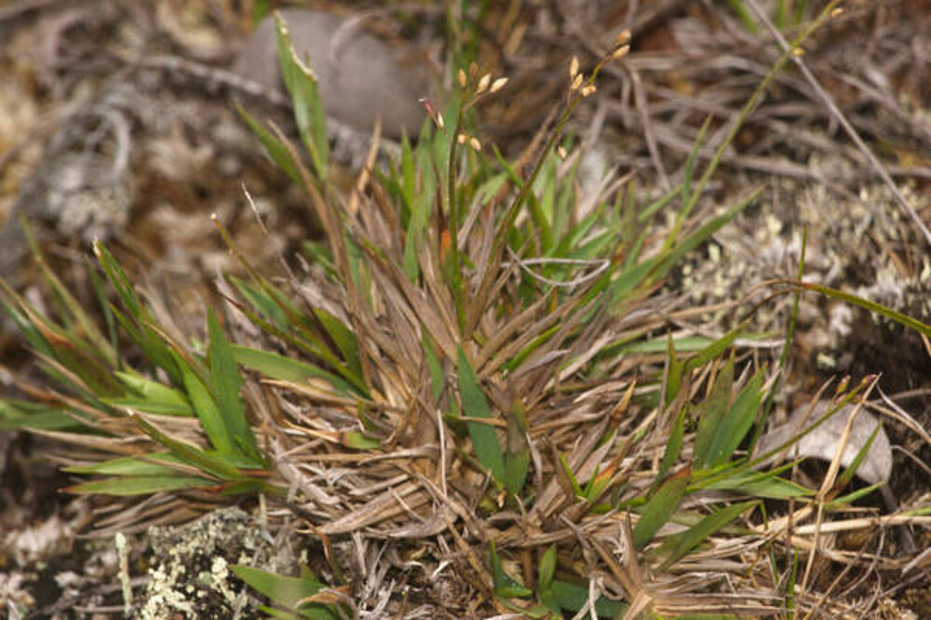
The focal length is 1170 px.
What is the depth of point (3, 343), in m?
0.24
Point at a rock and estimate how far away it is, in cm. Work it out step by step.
Position in the image: (345, 70)
Endpoints: (252, 34), (424, 110)
Span in pixels = sqrt((424 - 252)^2 + (110 - 34)^2) = 188 px
Real span: about 4.0 cm
Depth = focal length * real span / span in pixels = 1170 * 4.0 / 188 = 24.9 cm
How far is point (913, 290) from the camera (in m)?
0.21
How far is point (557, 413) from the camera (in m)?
0.19
